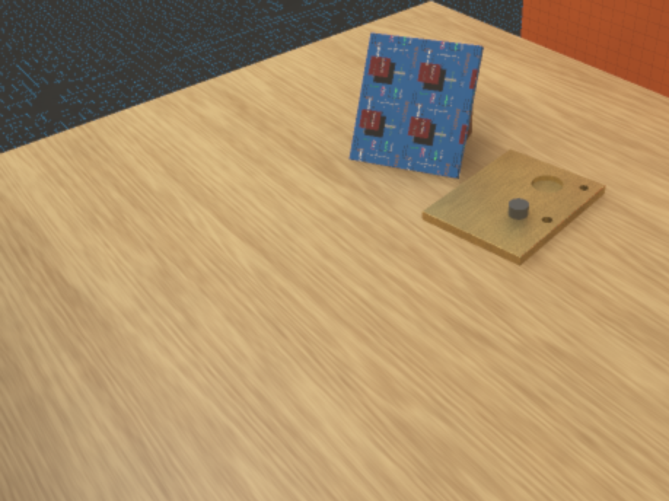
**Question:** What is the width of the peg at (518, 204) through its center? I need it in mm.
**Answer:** 19 millimeters

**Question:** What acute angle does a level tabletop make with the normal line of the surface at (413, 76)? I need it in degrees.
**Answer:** 34 deg

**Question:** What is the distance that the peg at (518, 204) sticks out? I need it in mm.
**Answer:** 11 millimeters

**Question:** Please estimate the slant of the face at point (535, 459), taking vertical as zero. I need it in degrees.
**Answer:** 90 deg

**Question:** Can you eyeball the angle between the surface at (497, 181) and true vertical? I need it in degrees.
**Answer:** 90 deg

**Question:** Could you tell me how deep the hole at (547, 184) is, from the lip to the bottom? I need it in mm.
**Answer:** 6 millimeters

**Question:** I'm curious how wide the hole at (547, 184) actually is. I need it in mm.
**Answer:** 32 millimeters

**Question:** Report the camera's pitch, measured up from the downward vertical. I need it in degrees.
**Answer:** 52 deg

